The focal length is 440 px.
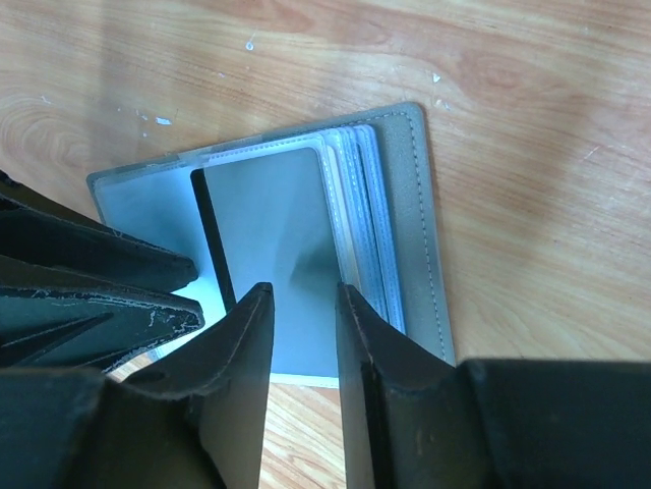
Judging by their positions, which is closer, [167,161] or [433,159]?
[433,159]

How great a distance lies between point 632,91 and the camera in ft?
0.381

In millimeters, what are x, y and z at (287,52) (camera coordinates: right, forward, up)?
(-14, 152, 67)

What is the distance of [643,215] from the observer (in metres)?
0.124

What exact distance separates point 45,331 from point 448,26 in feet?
0.533

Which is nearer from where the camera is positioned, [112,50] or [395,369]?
[395,369]

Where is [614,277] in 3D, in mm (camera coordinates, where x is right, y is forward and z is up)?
(85, 131, -10)

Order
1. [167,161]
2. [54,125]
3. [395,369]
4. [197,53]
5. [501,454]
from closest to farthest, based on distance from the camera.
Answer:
[501,454]
[395,369]
[197,53]
[167,161]
[54,125]

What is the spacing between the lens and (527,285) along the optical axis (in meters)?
0.142

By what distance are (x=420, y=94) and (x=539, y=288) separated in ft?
0.236

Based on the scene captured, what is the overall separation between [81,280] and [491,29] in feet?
0.491

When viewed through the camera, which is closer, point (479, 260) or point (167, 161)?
point (479, 260)

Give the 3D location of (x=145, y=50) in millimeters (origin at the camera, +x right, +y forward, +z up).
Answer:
(-75, 177, 81)

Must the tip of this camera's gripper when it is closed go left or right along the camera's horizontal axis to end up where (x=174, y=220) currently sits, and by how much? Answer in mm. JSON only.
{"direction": "left", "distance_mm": 55}

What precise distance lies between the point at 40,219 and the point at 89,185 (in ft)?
0.222

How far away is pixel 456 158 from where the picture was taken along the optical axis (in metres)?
0.139

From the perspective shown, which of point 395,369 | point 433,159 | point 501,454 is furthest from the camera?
point 433,159

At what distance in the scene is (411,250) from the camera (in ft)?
0.503

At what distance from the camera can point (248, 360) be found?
88 millimetres

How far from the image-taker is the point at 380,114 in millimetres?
145

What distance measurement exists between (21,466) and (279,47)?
15.0 centimetres

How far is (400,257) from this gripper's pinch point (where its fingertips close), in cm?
4.2

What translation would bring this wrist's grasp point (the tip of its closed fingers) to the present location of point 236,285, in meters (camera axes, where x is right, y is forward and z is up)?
(-0.025, 0.039, -0.001)

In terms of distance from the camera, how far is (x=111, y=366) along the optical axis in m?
0.165

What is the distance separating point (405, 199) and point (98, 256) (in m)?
0.122

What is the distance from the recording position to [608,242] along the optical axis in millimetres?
129

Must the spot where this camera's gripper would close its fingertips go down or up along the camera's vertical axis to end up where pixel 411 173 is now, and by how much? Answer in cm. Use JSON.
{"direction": "up", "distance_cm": 4.0}
